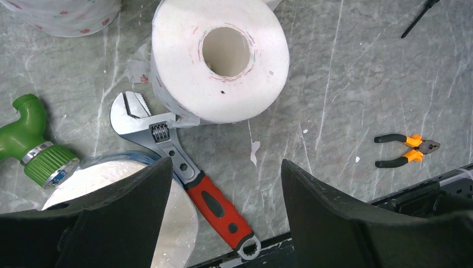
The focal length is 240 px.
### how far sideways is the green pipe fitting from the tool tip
Relative to the jaws, the side-to-side position of the green pipe fitting is 165 millimetres to the left.

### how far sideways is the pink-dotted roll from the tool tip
Relative to the jaws, the side-to-side position of the pink-dotted roll is 146 millimetres to the left.

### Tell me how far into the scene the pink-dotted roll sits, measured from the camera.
In camera coordinates, the pink-dotted roll has a depth of 210 millimetres.

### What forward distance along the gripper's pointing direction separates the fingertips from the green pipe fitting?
The axial distance from the jaws to the green pipe fitting is 36 millimetres.

